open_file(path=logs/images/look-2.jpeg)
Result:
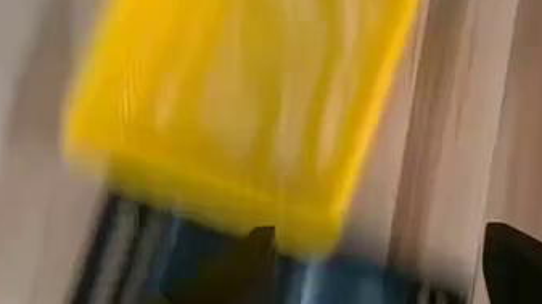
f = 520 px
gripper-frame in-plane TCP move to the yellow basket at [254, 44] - 52 mm left, 16 mm up
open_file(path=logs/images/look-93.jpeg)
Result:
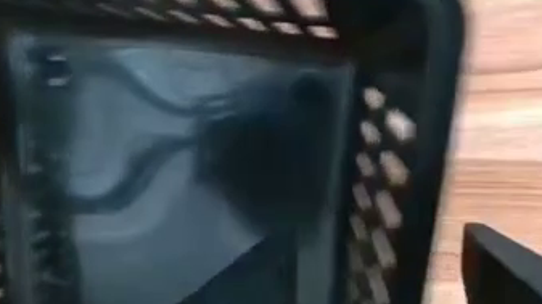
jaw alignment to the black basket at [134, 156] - 64 mm left, 7 mm up
